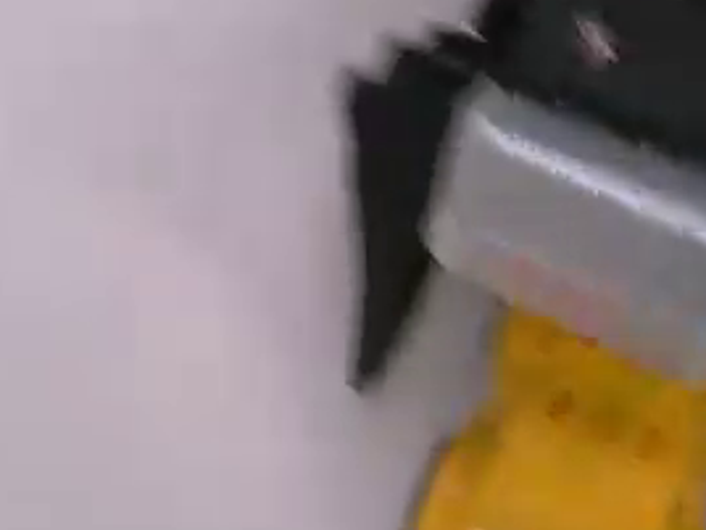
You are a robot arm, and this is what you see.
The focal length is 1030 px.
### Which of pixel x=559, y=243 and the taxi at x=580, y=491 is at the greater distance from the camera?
the taxi at x=580, y=491

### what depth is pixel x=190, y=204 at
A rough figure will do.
30 cm

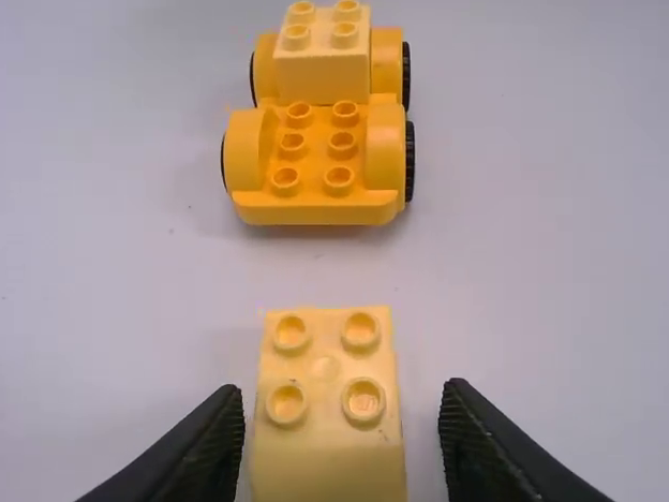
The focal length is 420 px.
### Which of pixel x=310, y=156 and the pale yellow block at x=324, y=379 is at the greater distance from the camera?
pixel x=310, y=156

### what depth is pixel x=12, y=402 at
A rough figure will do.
12 cm

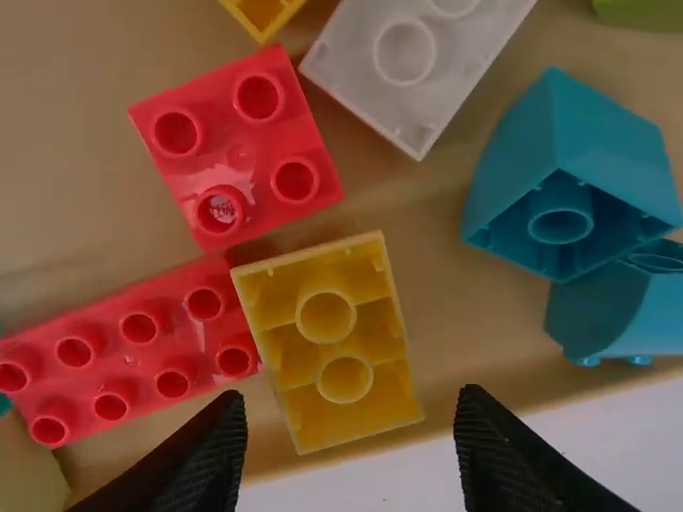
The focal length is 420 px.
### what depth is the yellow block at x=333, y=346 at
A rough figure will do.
10 cm

